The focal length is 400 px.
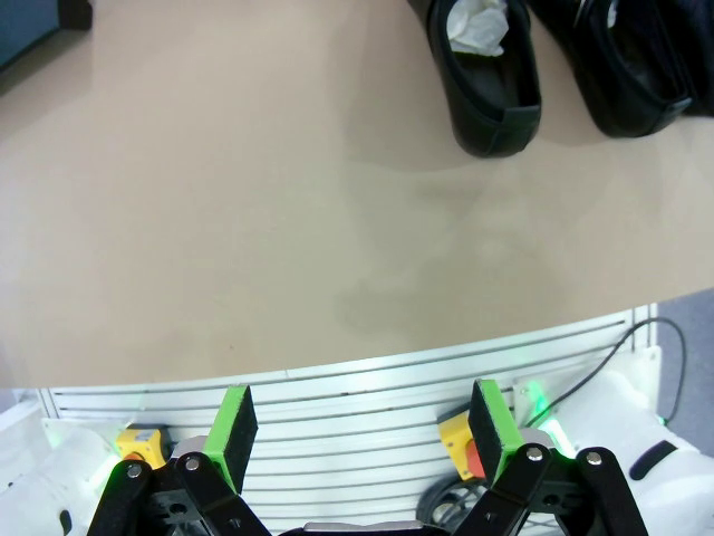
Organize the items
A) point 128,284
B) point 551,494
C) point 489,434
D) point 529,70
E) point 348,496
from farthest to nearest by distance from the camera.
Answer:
point 348,496, point 128,284, point 529,70, point 489,434, point 551,494

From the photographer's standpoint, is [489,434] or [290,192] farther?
[290,192]

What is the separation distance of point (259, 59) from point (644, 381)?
629mm

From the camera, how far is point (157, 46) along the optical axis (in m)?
0.332

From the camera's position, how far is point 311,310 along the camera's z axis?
14.33 inches

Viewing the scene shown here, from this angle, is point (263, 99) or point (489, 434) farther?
point (263, 99)

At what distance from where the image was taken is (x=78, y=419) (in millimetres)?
567

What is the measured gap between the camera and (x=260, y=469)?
0.550 metres

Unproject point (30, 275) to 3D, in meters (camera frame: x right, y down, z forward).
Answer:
(-0.403, -0.002, 0.384)

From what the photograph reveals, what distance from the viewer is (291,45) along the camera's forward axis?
12.81 inches

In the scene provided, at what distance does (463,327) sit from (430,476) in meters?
0.299

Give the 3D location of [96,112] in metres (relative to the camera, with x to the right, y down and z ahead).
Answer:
(-0.281, -0.177, 0.347)

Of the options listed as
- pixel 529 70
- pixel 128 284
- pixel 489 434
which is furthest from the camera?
pixel 128 284

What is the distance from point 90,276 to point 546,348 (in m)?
0.558

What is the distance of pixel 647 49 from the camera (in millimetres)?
248

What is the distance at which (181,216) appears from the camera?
0.358 m

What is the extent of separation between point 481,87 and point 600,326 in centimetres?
36.5

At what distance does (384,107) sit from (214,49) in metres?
0.175

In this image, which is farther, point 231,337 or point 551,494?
point 231,337

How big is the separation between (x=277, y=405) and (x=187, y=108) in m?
0.389

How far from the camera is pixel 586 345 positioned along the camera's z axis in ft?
1.577

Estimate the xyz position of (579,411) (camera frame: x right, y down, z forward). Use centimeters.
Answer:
(28.3, 17.2, 44.3)

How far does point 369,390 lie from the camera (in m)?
0.515
